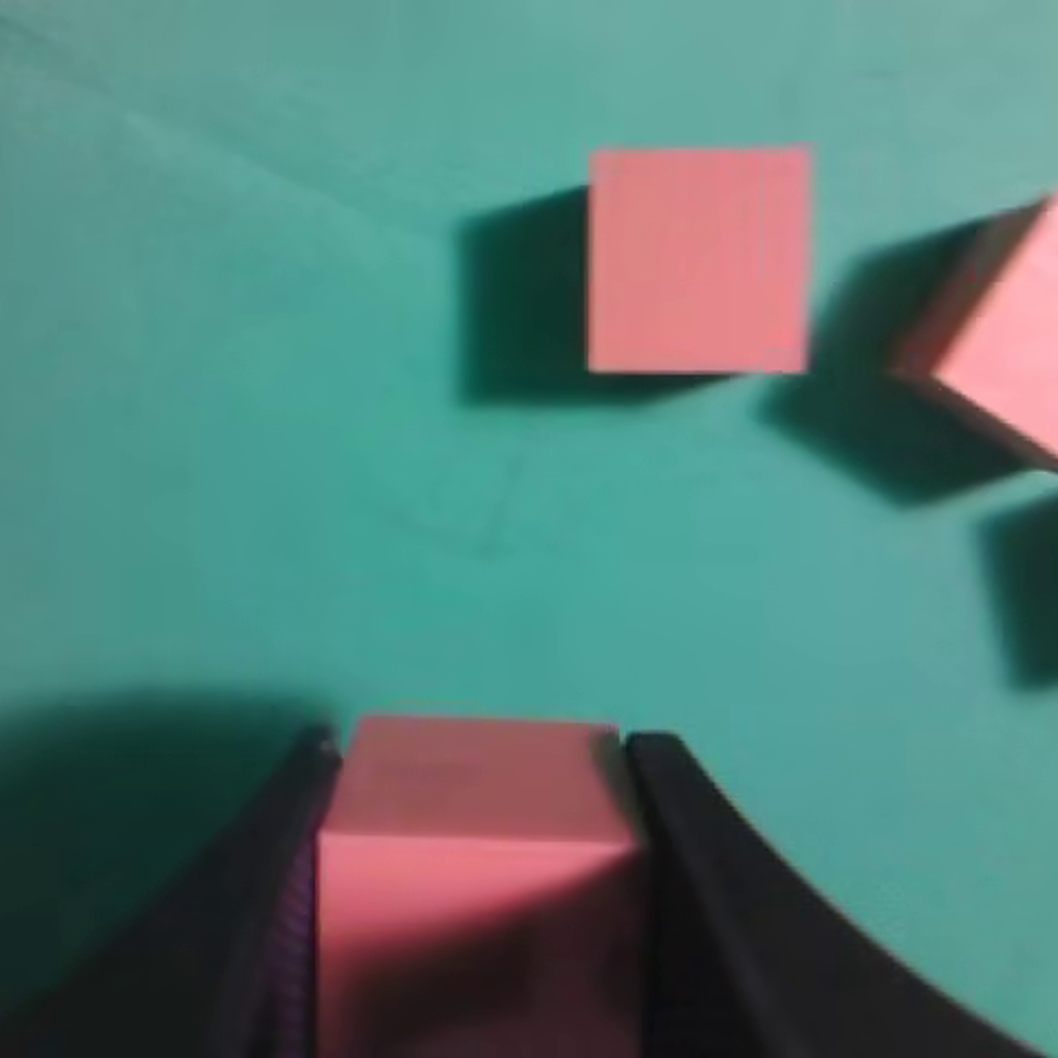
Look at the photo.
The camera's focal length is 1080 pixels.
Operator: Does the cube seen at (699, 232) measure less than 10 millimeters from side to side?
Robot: no
